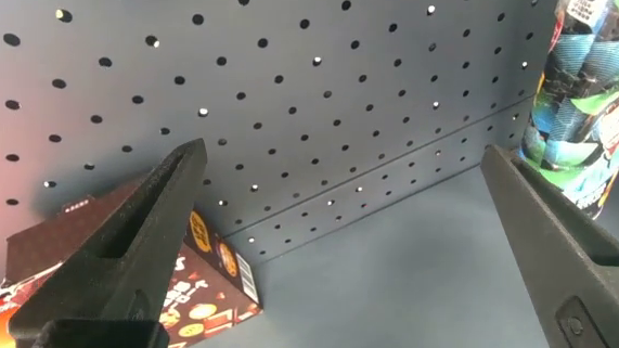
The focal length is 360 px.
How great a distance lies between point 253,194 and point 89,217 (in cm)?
10.6

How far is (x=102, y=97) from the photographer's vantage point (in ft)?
0.601

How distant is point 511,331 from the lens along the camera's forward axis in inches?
9.23

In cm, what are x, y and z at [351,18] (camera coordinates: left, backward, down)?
(-2.4, -20.1, -8.8)

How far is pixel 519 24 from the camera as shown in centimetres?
24.2

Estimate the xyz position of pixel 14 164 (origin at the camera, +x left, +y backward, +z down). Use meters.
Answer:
(0.158, -0.192, -0.005)

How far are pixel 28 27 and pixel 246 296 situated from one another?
0.209 meters

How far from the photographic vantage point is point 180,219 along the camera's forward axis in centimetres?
10.9

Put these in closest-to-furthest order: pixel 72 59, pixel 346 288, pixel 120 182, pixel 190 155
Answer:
pixel 190 155
pixel 72 59
pixel 120 182
pixel 346 288

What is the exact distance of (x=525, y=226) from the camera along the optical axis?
102 mm

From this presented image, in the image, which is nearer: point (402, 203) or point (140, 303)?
point (140, 303)

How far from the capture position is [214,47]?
0.185 meters

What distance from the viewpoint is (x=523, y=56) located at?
26.4cm

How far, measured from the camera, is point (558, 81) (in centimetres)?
18.7

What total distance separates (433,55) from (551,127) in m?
0.085

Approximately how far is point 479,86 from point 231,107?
0.617 feet

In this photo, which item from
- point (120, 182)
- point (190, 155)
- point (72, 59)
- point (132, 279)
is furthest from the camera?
point (120, 182)

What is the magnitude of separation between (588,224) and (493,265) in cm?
20.2

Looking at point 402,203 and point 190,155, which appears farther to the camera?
point 402,203

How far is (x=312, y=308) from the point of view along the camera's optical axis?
292mm

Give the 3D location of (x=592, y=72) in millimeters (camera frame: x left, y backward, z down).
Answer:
(-139, -170, -50)

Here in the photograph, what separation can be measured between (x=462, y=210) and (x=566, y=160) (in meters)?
0.100

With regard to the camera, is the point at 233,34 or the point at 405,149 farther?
the point at 405,149
